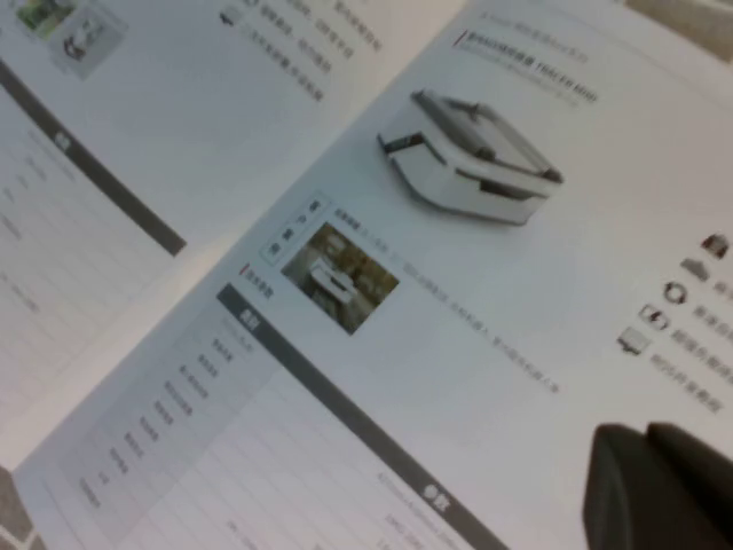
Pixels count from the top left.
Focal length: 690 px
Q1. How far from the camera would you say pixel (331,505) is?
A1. 23.2 centimeters

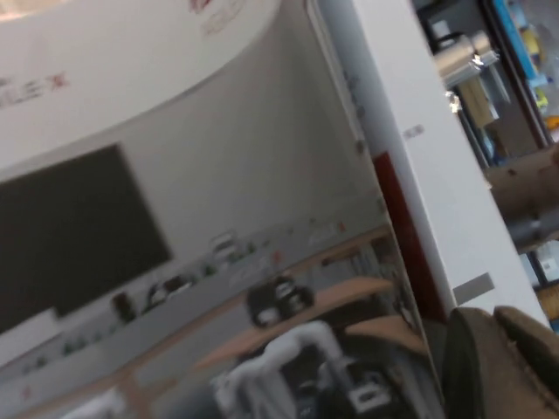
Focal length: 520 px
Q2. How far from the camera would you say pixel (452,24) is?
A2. 234.3 centimeters

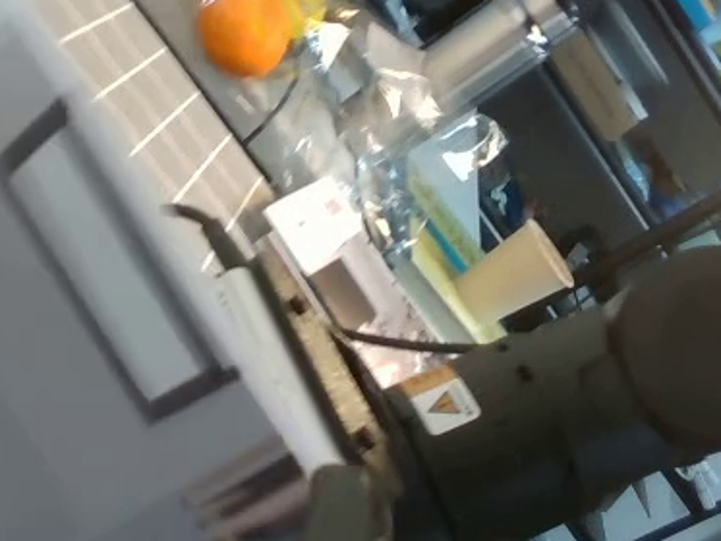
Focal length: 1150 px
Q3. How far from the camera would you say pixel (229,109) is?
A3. 89.9 centimeters

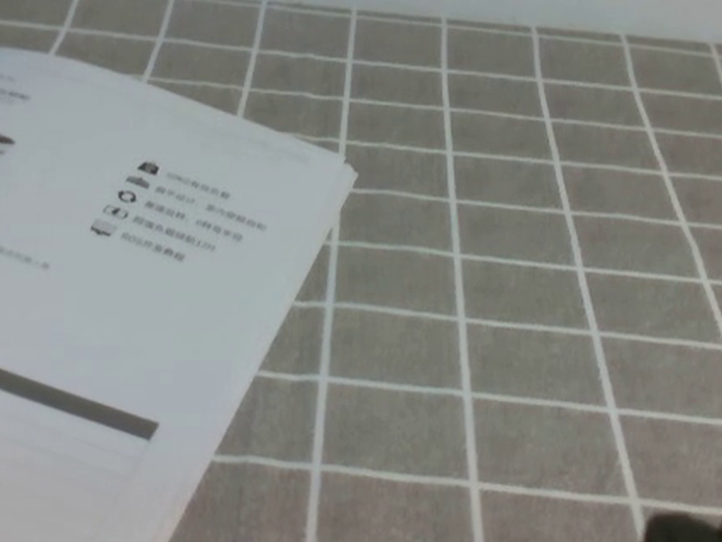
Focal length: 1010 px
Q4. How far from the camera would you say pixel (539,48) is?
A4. 56.8 centimeters

